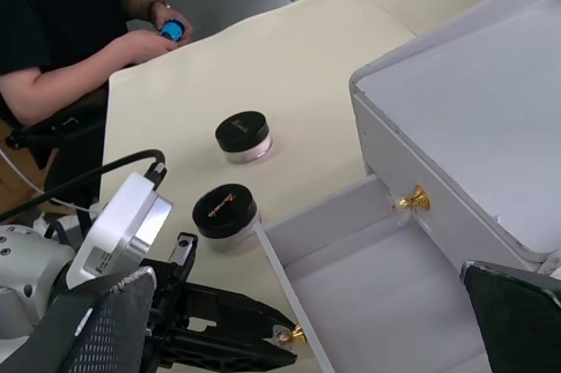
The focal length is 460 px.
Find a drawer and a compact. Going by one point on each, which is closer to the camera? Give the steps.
Drawer: at (379, 303), depth ≈ 28.8 cm
Compact: at (244, 133), depth ≈ 42.8 cm
Comparison: 28.8 < 42.8
Answer: drawer
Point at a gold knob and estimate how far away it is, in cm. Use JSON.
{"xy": [419, 201], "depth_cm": 22.6}
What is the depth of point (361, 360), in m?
0.268
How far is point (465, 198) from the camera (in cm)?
18.7
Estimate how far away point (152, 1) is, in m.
1.062
